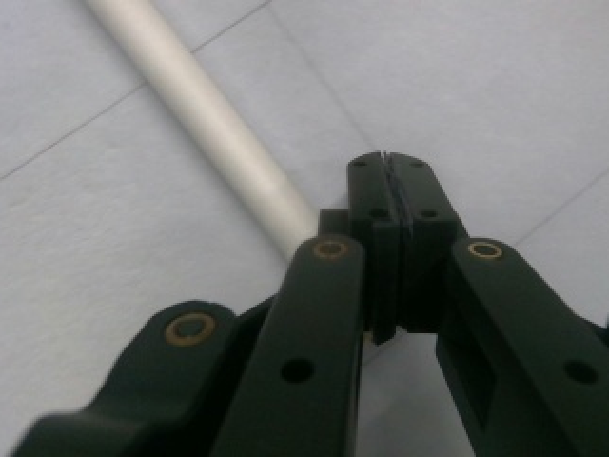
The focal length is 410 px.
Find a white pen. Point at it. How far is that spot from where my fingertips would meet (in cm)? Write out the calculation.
Where the fingertips would meet: pixel (374, 210), depth ≈ 10.8 cm
White pen: pixel (210, 119), depth ≈ 10.7 cm
Forward = object depth - fingertip depth = 10.7 - 10.8 = -0.1 cm
Right of the fingertips ≈ -4.2 cm
Down from the fingertips ≈ -2.4 cm
Straight-line distance = sqrt(forward^2 + right^2 + down^2) = sqrt((-0.1)^2 + (-4.2)^2 + (-2.4)^2) = 4.8 cm
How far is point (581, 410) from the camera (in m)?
0.047
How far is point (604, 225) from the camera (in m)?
0.113
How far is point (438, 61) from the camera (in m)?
0.112
